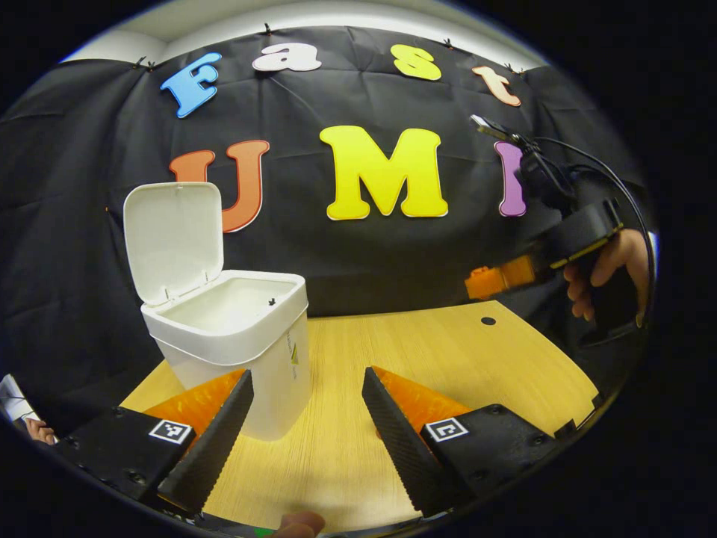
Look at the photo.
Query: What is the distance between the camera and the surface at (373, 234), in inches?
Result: 24.3 inches
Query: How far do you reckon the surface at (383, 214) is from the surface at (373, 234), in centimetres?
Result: 6.3 centimetres
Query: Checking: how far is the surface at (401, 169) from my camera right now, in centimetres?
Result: 57.9 centimetres
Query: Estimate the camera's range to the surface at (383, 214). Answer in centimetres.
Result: 60.5 centimetres
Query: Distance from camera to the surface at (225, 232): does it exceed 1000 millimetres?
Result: no
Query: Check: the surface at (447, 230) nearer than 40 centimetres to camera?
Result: no
